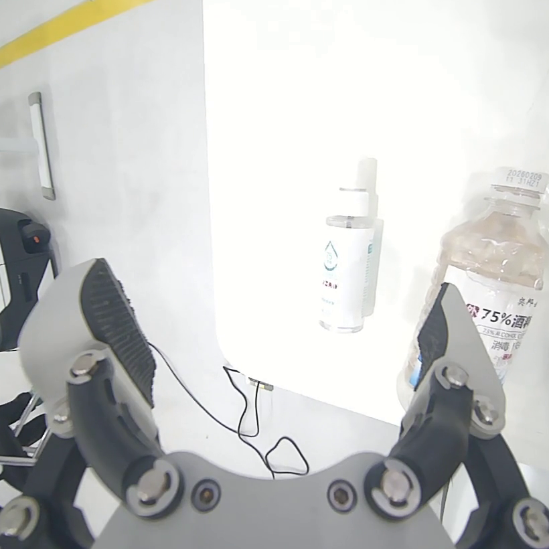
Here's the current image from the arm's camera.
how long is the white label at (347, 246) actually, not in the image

Looks like 81 mm.

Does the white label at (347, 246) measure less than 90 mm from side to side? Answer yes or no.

yes

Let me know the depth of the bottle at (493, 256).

189 mm or so.

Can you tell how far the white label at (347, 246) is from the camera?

Approximately 248 mm.

